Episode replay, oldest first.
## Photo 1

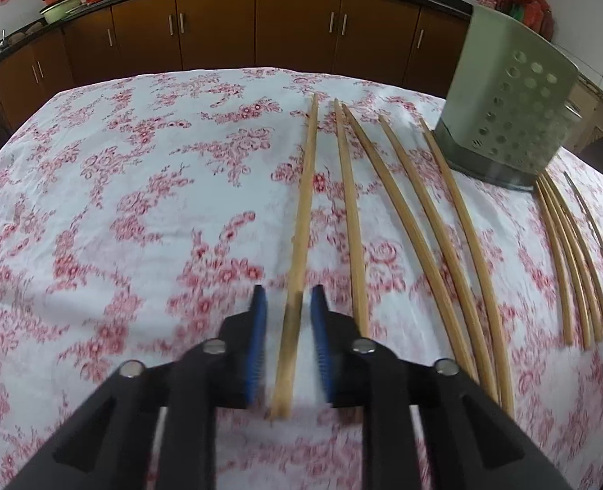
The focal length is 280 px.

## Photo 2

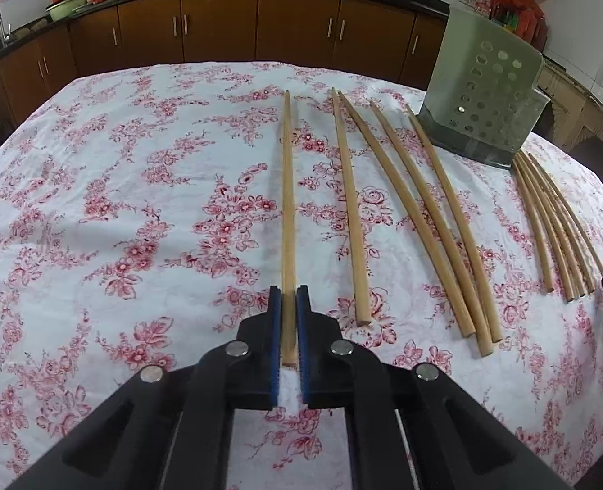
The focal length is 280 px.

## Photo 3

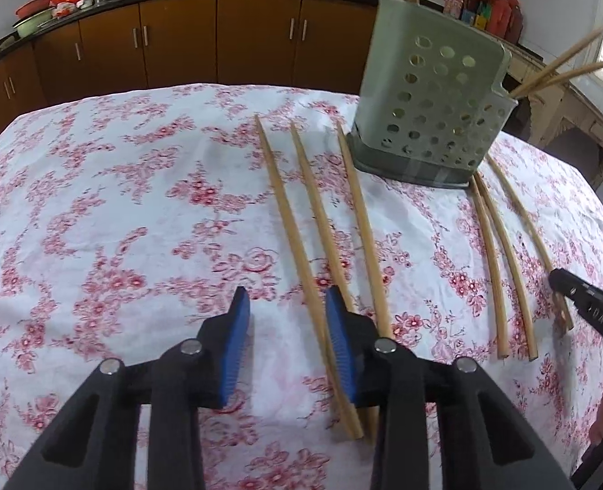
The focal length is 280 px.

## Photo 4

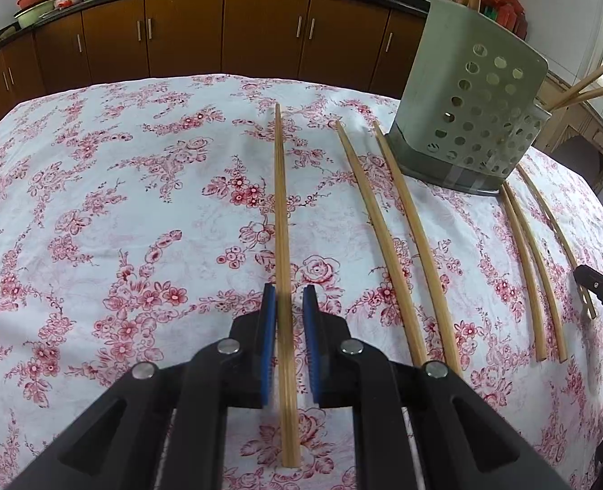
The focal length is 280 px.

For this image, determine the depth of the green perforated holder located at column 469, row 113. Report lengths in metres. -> 0.159m
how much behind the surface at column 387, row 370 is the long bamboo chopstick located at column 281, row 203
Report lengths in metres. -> 0.101m
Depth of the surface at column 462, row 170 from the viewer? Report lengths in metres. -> 0.201m
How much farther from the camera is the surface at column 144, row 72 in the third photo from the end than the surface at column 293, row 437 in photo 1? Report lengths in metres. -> 0.193m
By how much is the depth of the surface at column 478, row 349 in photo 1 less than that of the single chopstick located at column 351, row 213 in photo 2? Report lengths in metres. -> 0.050m
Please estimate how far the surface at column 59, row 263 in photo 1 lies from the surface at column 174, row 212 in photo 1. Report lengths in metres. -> 0.087m
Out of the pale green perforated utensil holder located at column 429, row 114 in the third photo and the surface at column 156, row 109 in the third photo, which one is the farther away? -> the surface at column 156, row 109 in the third photo
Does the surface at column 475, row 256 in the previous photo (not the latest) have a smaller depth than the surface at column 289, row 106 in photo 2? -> yes
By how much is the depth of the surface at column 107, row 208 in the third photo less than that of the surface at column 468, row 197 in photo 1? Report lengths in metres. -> 0.027m
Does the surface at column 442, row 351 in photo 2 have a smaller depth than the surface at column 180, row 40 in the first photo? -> yes
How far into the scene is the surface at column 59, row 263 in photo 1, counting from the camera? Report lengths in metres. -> 0.123m
